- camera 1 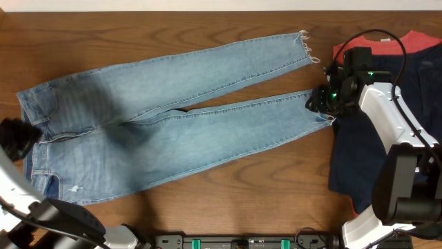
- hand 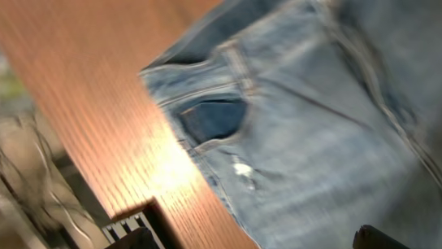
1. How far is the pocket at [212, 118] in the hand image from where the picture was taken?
Approx. 285 mm.
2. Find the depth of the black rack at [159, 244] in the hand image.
Approx. 319 mm.
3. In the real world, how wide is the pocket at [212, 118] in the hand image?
Approx. 48 mm.
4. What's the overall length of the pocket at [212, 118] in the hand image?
Approx. 72 mm.
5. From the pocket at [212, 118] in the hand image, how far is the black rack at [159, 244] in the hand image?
Approx. 167 mm.
